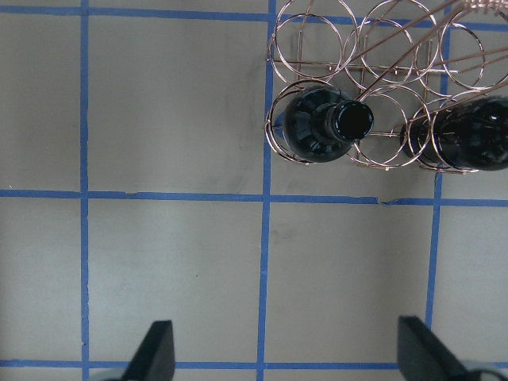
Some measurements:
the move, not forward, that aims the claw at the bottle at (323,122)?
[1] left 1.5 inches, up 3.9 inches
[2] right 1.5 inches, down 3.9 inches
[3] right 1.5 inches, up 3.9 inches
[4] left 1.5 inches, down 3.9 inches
3
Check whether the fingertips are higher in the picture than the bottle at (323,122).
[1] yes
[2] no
2
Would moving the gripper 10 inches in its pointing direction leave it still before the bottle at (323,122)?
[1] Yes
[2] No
2
